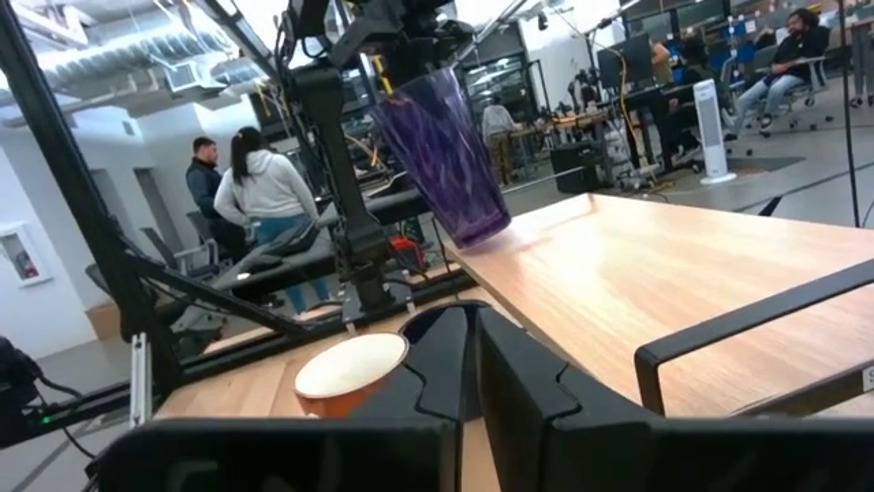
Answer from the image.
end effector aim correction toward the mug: left 0.08 m, down 0.15 m
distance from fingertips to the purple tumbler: 0.35 m
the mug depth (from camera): 0.34 m
